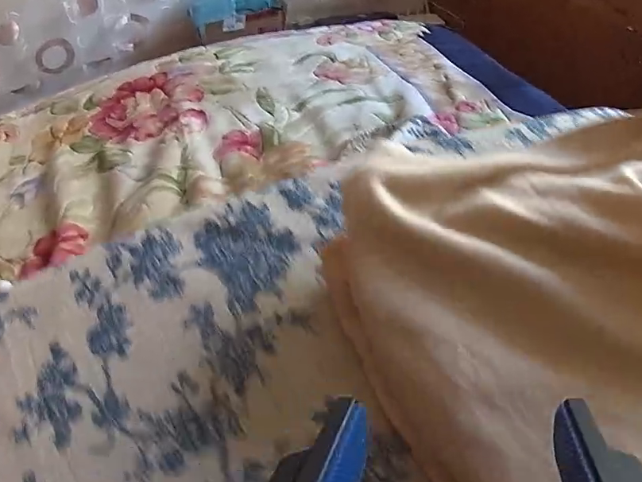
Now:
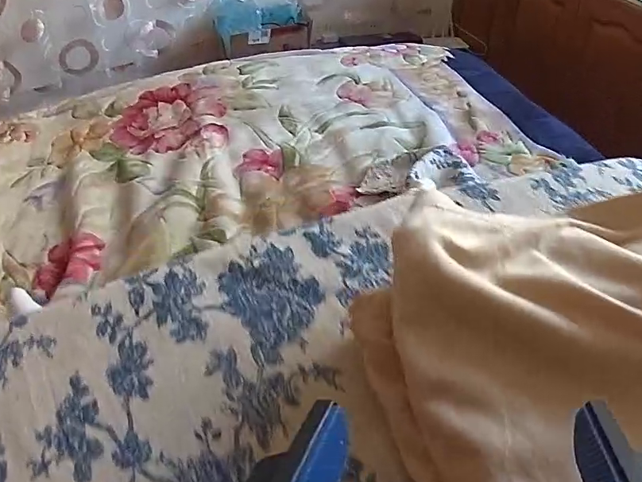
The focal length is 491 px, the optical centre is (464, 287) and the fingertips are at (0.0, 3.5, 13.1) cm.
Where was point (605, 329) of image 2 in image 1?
[564, 263]
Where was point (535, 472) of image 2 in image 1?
[502, 403]
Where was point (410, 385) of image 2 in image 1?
[369, 324]
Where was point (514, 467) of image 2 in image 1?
[481, 399]
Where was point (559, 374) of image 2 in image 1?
[518, 307]
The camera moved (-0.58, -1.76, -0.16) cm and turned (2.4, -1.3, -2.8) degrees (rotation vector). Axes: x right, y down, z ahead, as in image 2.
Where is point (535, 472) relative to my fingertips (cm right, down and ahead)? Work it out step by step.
Same point in image 1: (502, 403)
Lens distortion: too large to triangulate
Depth by eye ≈ 15.3 cm
Right of the camera ≈ 2.4 cm
Down from the camera ≈ 6.1 cm
Offset = (right, down, depth) − fingertips = (2.4, 6.1, 15.3) − (0.0, 3.5, 13.1) = (2.4, 2.6, 2.2) cm
Between the fingers? no
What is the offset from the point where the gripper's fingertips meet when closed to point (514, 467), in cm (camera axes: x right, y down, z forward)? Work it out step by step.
Same point in image 1: (481, 399)
Lens distortion: too large to triangulate
Depth by eye ≈ 15.3 cm
Right of the camera ≈ 1.7 cm
Down from the camera ≈ 5.9 cm
Offset = (right, down, depth) − fingertips = (1.7, 5.9, 15.3) − (0.0, 3.5, 13.1) = (1.7, 2.4, 2.2) cm
Between the fingers? no
